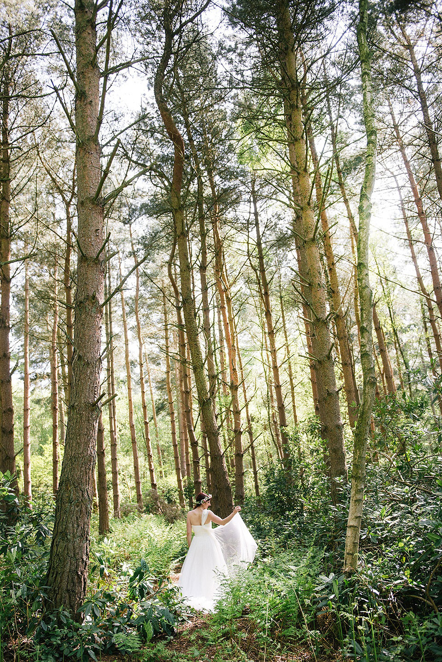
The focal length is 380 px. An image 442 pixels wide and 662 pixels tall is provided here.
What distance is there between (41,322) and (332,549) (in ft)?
47.0

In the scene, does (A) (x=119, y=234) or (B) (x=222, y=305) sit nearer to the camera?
(B) (x=222, y=305)

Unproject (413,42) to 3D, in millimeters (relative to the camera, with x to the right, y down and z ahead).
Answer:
(4411, -6619, 8703)

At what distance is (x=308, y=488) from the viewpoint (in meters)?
6.86

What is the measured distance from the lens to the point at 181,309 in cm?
744

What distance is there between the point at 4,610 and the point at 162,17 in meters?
8.00

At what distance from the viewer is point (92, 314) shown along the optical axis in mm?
3799

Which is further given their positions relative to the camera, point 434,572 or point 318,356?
point 318,356

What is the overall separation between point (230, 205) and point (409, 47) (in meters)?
4.73

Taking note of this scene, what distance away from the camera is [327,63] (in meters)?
6.46

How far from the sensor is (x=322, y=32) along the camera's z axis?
207 inches

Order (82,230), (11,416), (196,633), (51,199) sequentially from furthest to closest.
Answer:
(51,199)
(11,416)
(82,230)
(196,633)

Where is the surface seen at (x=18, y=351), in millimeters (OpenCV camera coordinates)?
(-9015, 931, 16859)

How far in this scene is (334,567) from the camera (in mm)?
3502

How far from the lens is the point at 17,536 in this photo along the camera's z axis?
148 inches

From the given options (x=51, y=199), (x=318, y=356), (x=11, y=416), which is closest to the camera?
(x=318, y=356)

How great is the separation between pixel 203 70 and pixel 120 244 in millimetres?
8654

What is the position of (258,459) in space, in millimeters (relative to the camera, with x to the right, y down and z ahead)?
(2560, 8858, 26203)

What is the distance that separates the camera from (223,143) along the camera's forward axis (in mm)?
8508

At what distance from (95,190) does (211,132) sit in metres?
5.15

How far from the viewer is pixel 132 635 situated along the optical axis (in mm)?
3041

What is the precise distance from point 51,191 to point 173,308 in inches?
247

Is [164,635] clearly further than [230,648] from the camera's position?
Yes
